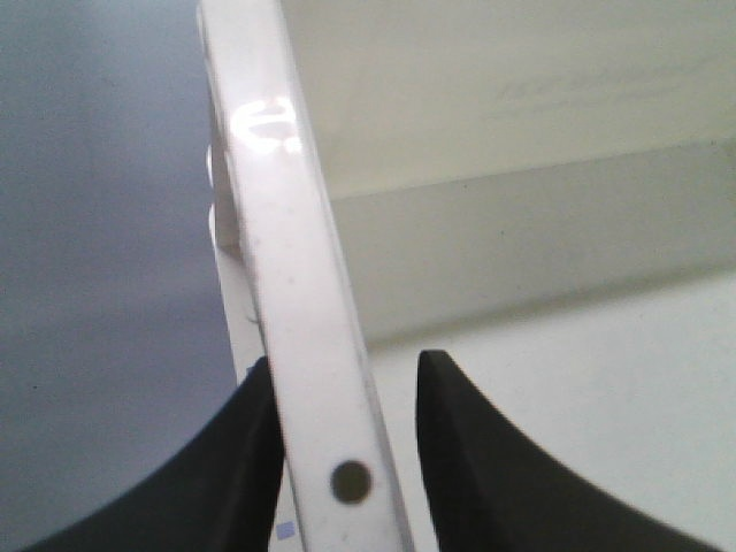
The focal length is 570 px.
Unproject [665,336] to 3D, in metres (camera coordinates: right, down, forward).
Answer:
(0.186, 0.051, 0.346)

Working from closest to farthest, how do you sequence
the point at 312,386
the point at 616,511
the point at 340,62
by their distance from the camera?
the point at 616,511, the point at 312,386, the point at 340,62

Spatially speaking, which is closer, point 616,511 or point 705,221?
point 616,511

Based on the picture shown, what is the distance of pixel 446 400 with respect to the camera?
9.4 centimetres

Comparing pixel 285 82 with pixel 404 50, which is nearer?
pixel 285 82

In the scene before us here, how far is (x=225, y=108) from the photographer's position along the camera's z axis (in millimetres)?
109

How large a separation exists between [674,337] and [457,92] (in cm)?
20.6

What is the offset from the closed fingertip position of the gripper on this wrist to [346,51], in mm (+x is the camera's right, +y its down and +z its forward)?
(-3, -106, 96)

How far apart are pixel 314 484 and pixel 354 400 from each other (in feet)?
0.07

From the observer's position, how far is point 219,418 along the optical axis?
92mm

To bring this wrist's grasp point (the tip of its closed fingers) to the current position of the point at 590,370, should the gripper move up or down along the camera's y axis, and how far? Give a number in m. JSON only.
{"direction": "down", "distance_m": 0.038}

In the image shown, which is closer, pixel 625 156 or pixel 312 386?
pixel 312 386

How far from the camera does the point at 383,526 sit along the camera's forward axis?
81 millimetres

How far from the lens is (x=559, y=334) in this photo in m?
0.33

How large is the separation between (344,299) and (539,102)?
24.8cm

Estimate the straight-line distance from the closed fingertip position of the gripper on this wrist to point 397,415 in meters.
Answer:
0.19

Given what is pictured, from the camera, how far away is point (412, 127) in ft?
0.96

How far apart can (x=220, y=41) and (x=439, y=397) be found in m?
0.08

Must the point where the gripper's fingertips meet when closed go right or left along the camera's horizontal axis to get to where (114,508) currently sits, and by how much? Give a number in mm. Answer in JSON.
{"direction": "left", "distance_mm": 29}

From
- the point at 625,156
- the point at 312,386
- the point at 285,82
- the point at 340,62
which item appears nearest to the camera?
the point at 312,386

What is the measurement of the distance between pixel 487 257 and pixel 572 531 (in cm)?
29.0

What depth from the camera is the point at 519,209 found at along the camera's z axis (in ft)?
1.19

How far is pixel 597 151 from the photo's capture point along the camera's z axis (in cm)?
37.6

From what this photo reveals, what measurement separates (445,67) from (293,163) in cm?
16.5

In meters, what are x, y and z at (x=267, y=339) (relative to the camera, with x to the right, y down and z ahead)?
(-0.014, 0.014, 0.092)

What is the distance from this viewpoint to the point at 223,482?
0.240 ft

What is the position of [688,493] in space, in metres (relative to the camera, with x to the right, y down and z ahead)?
(0.179, 0.131, 0.310)
